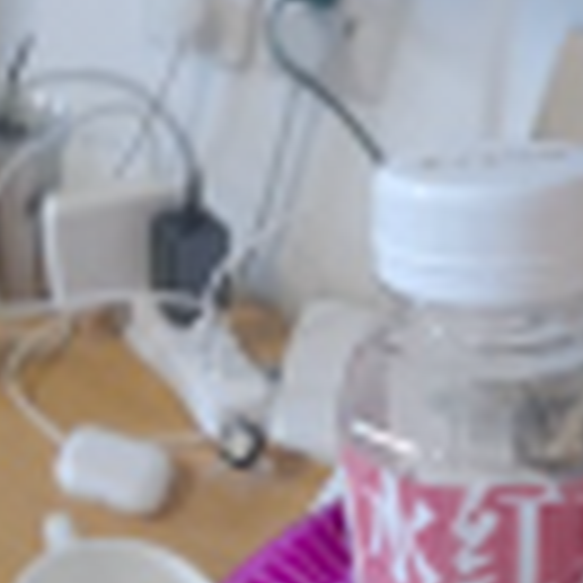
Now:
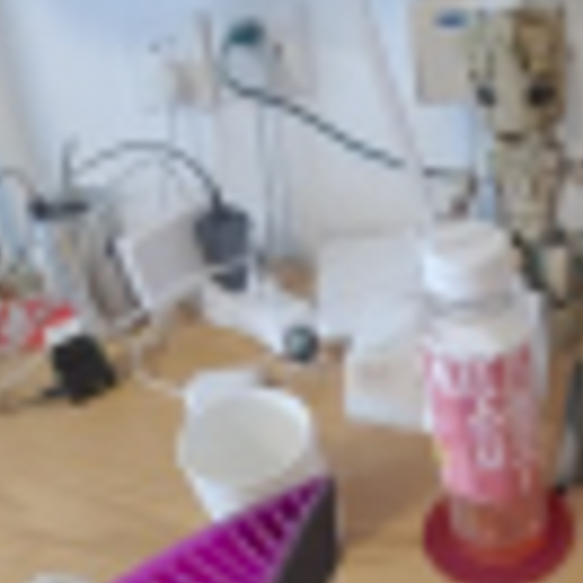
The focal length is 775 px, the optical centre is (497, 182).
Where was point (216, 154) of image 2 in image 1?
[215, 132]
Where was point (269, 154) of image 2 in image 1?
[285, 159]
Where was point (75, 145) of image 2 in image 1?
[32, 48]
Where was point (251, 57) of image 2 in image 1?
[313, 23]
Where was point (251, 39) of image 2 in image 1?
[322, 0]
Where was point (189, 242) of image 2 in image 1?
[139, 241]
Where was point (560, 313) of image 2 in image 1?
out of view
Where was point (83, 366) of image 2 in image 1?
out of view
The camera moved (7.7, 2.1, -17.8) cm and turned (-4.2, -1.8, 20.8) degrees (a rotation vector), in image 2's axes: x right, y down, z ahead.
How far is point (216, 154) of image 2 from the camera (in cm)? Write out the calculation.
Same point in image 1: (215, 132)
Lens distortion: too large to triangulate
Estimated depth ~ 67.1 cm
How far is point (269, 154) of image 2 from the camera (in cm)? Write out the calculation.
Same point in image 1: (285, 159)
Lens distortion: too large to triangulate
Estimated depth ~ 66.8 cm
